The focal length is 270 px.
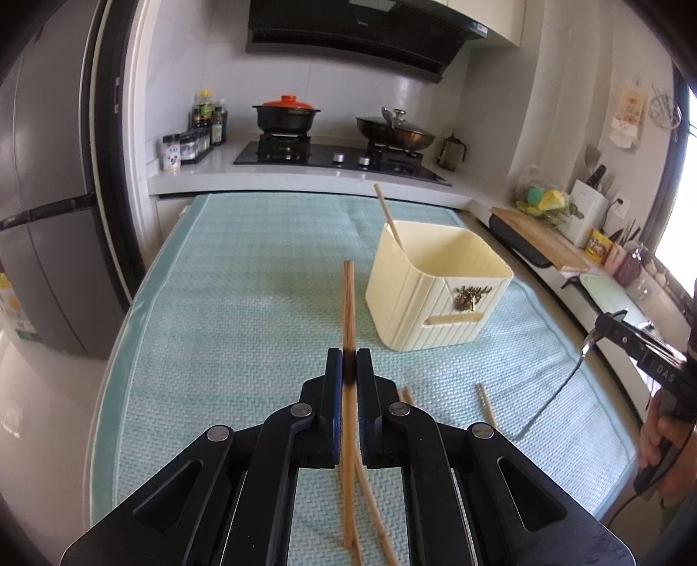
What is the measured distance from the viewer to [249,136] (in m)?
1.05

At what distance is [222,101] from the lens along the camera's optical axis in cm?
86.1

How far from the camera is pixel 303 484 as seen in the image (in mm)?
198

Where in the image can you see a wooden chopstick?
(349, 305)

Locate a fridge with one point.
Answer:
(39,209)

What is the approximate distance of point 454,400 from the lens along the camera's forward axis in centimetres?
29.4

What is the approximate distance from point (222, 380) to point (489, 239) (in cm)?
78.0

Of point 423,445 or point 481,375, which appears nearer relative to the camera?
point 423,445

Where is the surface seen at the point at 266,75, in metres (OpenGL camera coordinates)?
(-0.353, 0.940, -0.871)

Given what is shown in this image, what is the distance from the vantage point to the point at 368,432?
70mm

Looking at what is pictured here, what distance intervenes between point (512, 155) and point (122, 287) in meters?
1.54

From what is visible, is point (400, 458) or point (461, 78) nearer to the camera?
point (400, 458)

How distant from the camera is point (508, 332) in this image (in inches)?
16.29

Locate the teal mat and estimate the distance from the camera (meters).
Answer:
(244, 305), 0.359 meters

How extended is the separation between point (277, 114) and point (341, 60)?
1.676ft

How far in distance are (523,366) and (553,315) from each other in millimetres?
231

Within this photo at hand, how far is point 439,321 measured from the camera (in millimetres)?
320

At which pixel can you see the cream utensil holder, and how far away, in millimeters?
(436, 288), 275 millimeters

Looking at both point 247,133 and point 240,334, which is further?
point 247,133

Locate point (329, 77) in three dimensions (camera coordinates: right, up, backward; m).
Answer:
(-0.079, 0.952, -0.942)

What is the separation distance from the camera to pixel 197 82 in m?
0.74
